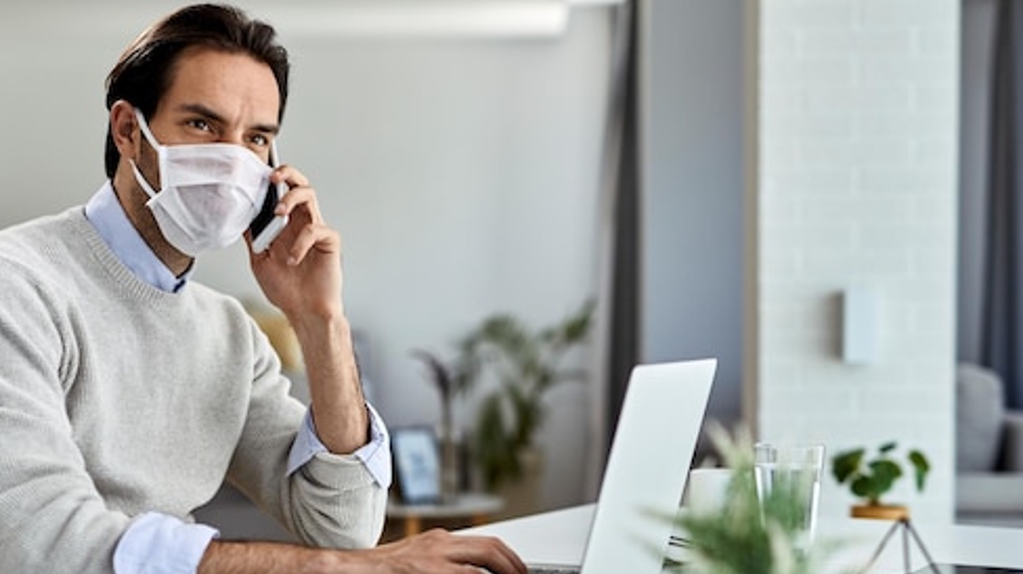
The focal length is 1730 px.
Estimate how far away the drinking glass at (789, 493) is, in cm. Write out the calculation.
Edge pixels: (804, 444), (804, 544)
Physical size ≈ 9.5 cm
Size in the image = 544 − 444 = 100 px
Depth = focal length × physical size / size in the image = 1730 × 9.5 / 100 = 164.3 cm
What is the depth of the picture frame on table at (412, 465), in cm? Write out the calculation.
Edge pixels: (411, 426), (420, 504)
Physical size ≈ 28.8 cm
Size in the image = √((420 − 411)² + (504 − 426)²) = 79 px
Depth = focal length × physical size / size in the image = 1730 × 28.8 / 79 = 630.7 cm
